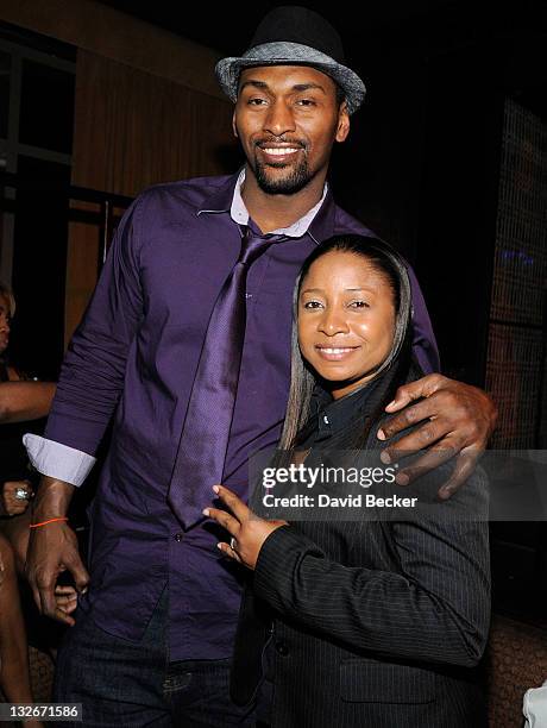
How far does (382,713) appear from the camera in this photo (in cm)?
112

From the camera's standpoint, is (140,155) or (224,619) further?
(140,155)

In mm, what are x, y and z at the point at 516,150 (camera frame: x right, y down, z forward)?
(1572, -1379, 4727)

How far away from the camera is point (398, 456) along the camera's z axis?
3.65 ft

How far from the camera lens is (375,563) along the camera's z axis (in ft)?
3.62

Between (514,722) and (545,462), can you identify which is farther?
(545,462)

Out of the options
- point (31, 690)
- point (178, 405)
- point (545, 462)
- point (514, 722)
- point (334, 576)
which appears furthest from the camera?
point (545, 462)

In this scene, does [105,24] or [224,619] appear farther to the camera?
[105,24]

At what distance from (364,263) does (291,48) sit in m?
0.55

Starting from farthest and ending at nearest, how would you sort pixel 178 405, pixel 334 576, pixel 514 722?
pixel 514 722, pixel 178 405, pixel 334 576

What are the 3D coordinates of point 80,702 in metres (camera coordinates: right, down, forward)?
(-0.40, 0.71, 1.53)

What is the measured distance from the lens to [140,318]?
163 cm

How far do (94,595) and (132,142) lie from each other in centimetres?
501

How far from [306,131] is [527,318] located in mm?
3930

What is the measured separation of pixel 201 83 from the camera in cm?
622

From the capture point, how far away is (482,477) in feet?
3.64

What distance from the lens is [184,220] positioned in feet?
5.27

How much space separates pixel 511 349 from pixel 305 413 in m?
3.88

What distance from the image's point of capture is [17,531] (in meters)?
2.33

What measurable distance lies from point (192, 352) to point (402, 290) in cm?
48

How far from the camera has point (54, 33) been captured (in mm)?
5172

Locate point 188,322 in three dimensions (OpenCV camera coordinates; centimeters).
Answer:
(-18, -9, 153)

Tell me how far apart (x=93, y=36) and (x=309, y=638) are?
17.4 ft
